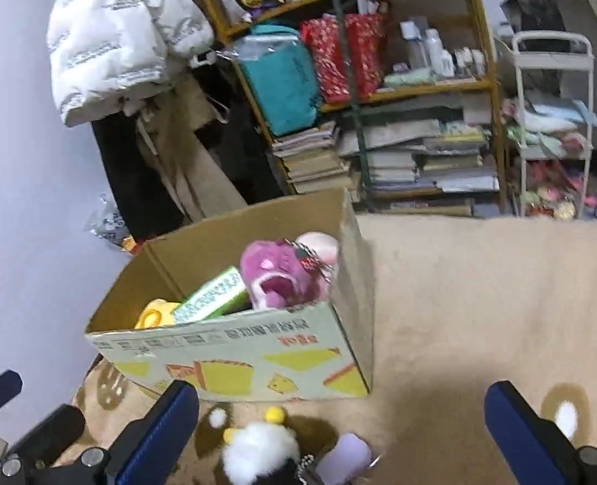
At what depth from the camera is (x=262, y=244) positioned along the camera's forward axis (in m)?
0.252

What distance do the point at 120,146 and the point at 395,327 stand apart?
95.8 cm

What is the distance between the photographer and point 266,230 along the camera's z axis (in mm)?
337

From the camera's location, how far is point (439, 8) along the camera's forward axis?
81.1cm

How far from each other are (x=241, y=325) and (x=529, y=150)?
0.776 meters

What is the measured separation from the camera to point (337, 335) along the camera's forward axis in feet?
0.661

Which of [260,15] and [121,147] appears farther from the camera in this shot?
[121,147]

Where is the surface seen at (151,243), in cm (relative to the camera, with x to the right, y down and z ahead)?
(-17.3, -0.2, 37.5)

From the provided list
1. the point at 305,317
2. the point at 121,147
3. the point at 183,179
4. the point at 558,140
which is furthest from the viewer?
the point at 183,179

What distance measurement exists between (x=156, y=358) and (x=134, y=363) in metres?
0.038

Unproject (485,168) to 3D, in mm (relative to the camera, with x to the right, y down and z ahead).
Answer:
(552, -240, 899)

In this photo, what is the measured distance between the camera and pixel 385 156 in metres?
0.983

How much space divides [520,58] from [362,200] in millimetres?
658

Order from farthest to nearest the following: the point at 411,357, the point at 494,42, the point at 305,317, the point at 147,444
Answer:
the point at 494,42 > the point at 411,357 > the point at 305,317 > the point at 147,444

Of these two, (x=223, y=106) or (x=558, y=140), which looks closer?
(x=558, y=140)

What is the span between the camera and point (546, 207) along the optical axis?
77.2 cm

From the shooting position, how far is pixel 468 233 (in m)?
0.349

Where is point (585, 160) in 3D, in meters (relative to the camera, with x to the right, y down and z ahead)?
(0.680, -0.230, 0.592)

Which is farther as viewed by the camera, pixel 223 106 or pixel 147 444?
pixel 223 106

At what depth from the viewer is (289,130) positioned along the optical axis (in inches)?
38.56

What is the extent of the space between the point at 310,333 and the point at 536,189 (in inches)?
36.65

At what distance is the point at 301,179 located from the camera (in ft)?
3.583

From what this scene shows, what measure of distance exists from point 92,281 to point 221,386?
42.25 inches
